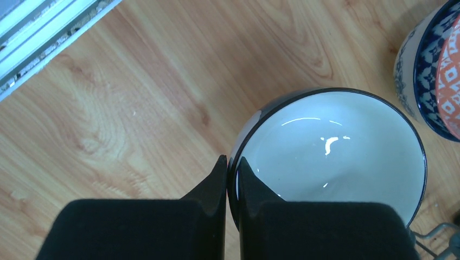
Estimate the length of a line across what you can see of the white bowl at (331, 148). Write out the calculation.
Actual span ≈ 10.8 cm
Edges: (231, 154), (425, 157)
Span in the image = sqrt((425 - 231)^2 + (157 - 154)^2) = 194 px
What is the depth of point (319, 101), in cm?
13.8
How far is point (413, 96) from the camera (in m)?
0.176
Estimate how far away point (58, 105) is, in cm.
18.9
